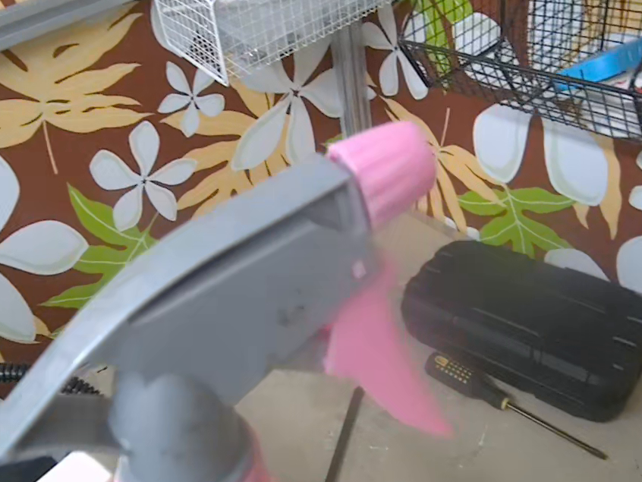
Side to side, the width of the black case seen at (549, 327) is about 5.6 in.
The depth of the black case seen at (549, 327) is 21.0 in.
